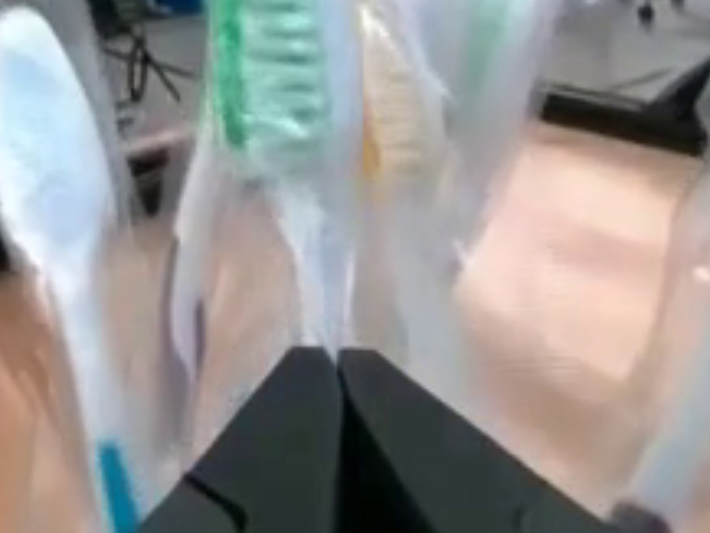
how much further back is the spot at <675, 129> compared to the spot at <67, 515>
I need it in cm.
24.2
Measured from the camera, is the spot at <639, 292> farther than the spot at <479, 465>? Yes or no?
yes
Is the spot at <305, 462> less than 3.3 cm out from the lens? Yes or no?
no
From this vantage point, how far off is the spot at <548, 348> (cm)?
40.2
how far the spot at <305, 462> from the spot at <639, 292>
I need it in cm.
37.3
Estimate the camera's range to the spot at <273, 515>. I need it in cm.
7.0
